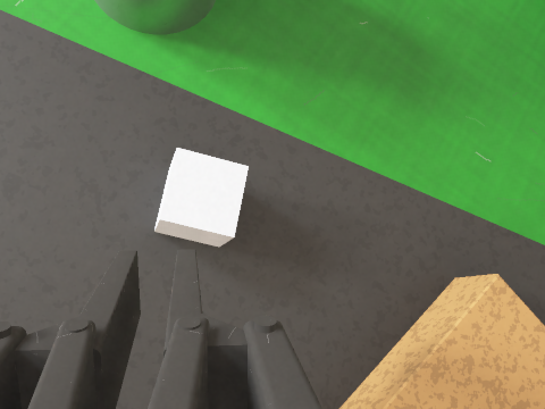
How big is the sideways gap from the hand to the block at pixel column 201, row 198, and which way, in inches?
0.5 in to the right

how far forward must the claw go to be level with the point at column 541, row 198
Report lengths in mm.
~119 mm

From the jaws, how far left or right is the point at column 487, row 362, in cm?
13.5 cm to the right

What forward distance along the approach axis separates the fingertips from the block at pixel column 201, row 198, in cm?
~5.6 cm

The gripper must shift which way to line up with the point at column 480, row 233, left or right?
right

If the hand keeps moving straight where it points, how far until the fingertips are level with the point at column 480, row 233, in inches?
~4.1 in

